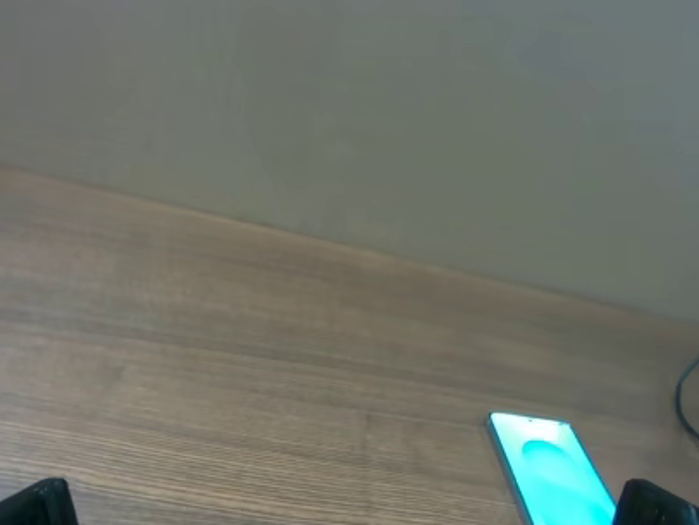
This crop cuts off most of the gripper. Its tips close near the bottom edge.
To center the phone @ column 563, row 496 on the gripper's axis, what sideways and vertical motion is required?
It's 5.3 inches right and 7.5 inches down in the gripper's frame.
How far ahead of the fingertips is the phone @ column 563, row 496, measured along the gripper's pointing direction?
Looks like 7.7 inches.
